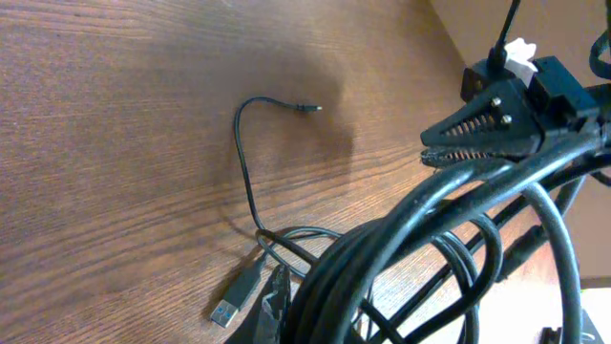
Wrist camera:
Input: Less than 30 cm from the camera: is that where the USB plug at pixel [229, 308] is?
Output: Yes.
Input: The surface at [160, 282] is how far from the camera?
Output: Estimated at 18.0 cm.
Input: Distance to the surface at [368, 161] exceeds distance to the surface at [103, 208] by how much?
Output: The surface at [368, 161] sits 18.0 cm further back.
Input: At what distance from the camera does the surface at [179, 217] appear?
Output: 20.1 cm or so.
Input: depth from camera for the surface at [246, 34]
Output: Somewhere near 31.0 cm.
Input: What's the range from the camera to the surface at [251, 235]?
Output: The surface at [251, 235] sits about 22.8 cm away.
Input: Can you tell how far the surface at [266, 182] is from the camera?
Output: Depth: 25.5 cm.
